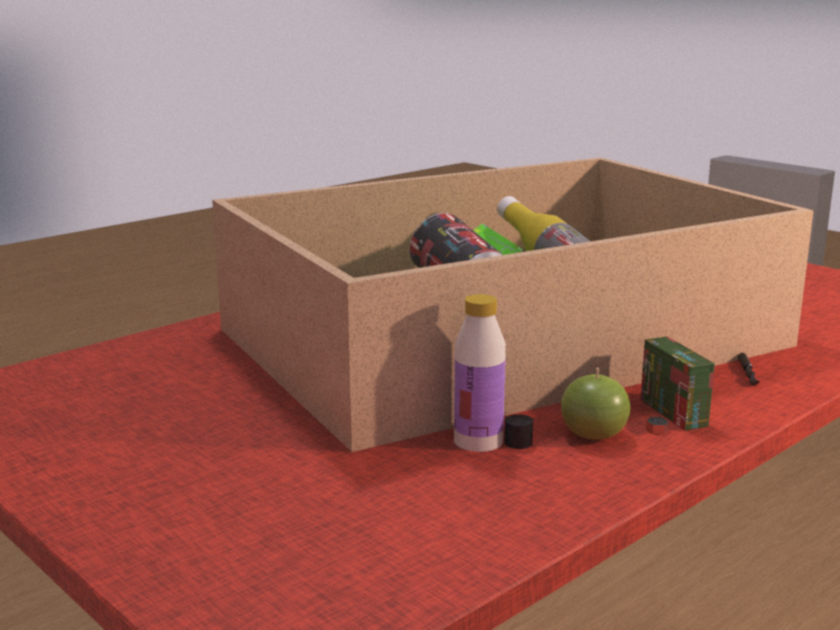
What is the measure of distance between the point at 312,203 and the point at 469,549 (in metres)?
0.62

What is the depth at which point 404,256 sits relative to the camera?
140.8cm

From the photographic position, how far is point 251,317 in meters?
1.20

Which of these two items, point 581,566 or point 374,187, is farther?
point 374,187

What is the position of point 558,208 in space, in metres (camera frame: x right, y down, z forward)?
(0.204, -0.157, 1.511)

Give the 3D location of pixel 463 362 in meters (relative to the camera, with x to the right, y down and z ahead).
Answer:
(0.041, 0.045, 0.966)

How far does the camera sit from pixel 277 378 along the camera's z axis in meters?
1.15

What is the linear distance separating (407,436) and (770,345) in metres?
0.49

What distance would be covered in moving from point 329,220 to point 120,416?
40.3 centimetres

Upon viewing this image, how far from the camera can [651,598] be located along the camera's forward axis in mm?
2374

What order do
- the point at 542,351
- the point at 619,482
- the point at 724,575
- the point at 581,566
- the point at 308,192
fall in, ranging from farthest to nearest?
1. the point at 724,575
2. the point at 308,192
3. the point at 542,351
4. the point at 619,482
5. the point at 581,566

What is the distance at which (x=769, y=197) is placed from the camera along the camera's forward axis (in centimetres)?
358.3

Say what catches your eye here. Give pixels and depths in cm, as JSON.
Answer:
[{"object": "cylinder", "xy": [518, 431], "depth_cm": 98.7}, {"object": "box", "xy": [677, 382], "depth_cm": 103.2}]

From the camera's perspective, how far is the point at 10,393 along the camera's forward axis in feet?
3.69

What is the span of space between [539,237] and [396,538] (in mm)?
525

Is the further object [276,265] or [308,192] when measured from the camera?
[308,192]

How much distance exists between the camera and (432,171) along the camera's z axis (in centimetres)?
724.0

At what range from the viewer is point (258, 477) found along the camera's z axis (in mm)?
940
